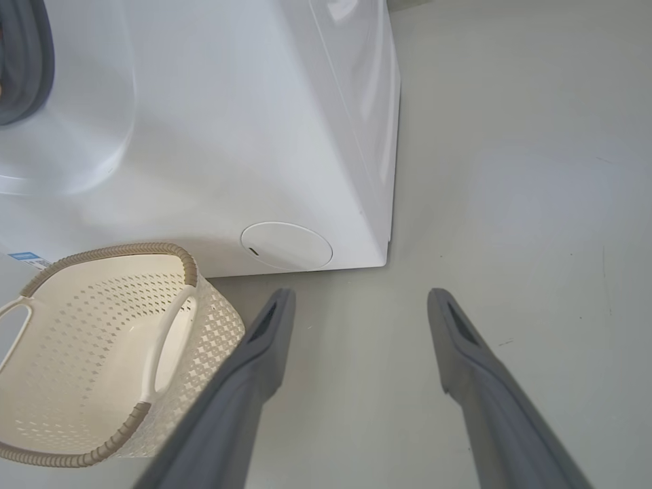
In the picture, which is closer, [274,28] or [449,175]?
[274,28]

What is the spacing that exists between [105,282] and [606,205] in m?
0.641

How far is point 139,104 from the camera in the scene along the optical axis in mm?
244

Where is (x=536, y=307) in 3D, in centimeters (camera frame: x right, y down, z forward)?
(21.7, 6.5, 32.8)

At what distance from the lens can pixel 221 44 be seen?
0.651ft

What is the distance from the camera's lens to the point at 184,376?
1.040ft

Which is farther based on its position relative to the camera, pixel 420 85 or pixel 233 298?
pixel 420 85

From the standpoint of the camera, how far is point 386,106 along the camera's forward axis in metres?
0.452

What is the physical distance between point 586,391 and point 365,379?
0.207 meters

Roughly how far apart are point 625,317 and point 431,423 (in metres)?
0.211

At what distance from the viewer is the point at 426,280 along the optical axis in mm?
391

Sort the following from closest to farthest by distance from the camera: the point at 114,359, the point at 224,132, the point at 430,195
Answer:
the point at 224,132, the point at 430,195, the point at 114,359

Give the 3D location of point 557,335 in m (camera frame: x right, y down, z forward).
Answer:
(0.226, 0.090, 0.307)

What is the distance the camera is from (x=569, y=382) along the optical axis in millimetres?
283

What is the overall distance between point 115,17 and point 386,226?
311 millimetres

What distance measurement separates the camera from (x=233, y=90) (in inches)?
8.84

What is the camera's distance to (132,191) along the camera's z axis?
0.338 m
